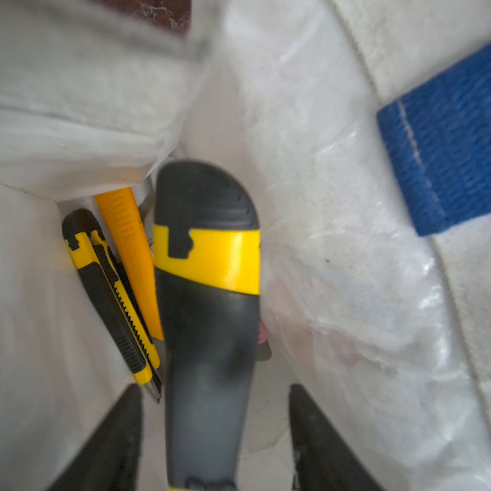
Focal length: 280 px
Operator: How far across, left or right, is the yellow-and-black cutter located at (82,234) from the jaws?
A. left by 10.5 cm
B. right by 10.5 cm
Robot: A
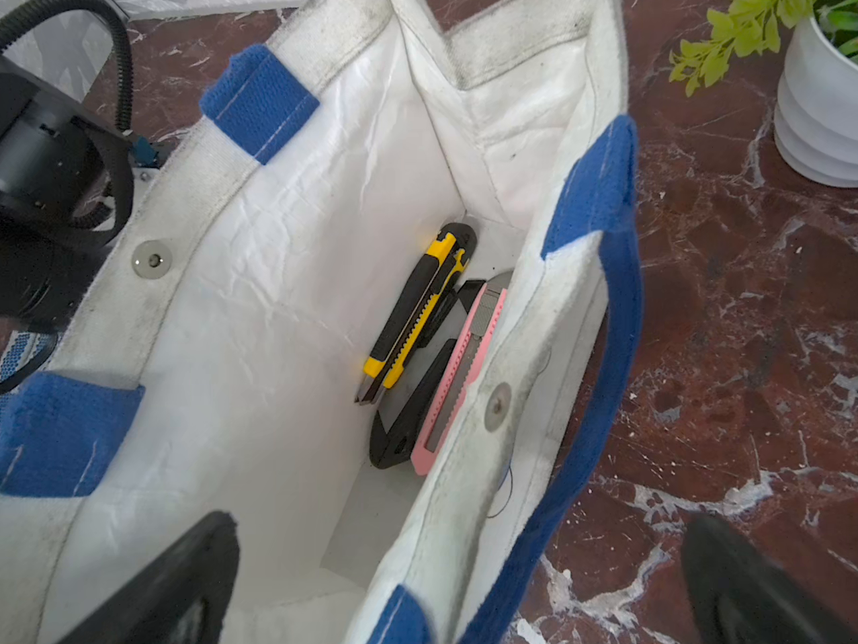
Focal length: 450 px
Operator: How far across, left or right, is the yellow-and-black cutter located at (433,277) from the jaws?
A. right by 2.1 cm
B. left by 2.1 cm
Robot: B
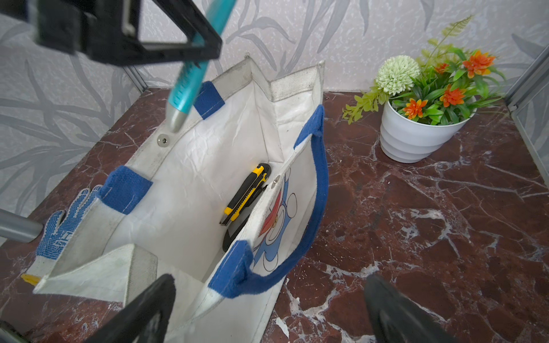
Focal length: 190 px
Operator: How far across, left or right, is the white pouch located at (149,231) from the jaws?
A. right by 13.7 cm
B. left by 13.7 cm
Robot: B
